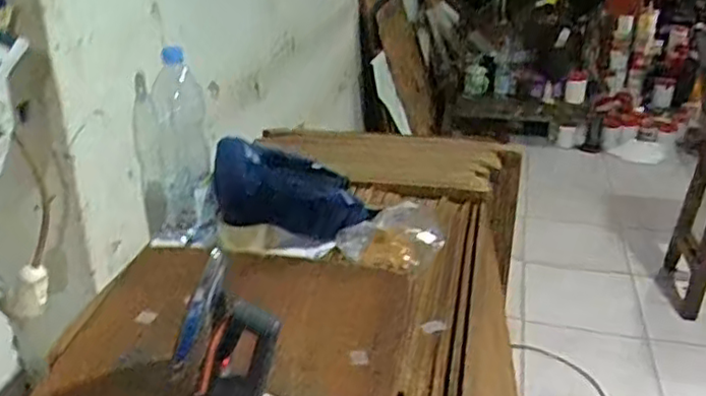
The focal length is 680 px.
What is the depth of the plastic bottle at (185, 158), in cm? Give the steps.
Edge pixels: (180, 46), (183, 244)
Physical span ≈ 33.4 cm
Span in pixels = √((183 − 180)² + (244 − 46)²) = 198 px
Depth = focal length × physical span / span in pixels = 680 × 33.4 / 198 = 114.7 cm
